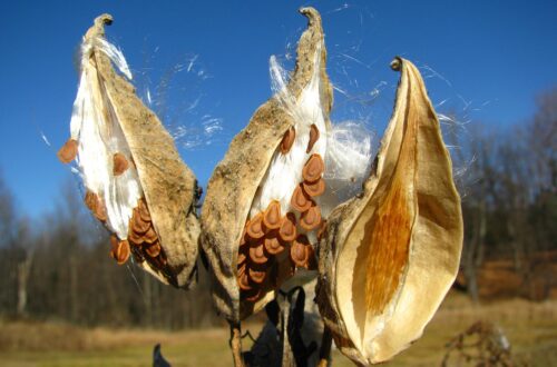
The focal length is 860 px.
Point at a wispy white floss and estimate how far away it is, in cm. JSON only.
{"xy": [104, 138], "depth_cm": 28.3}
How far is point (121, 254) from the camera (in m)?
0.281
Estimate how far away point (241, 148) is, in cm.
26.4
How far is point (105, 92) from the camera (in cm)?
28.1
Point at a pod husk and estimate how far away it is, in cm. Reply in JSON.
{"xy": [250, 175], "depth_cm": 25.8}
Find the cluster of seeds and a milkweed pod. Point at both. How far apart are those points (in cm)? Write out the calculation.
Cluster of seeds: pixel (282, 229), depth: about 26.1 cm
Milkweed pod: pixel (267, 181), depth: about 26.5 cm
Offset in the image plane: about 1.5 cm
Depth offset = 26.5 - 26.1 = 0.4 cm
Straight-line distance = sqrt(offset in the image plane^2 + depth offset^2) = sqrt(1.5^2 + 0.4^2) = 1.6 cm
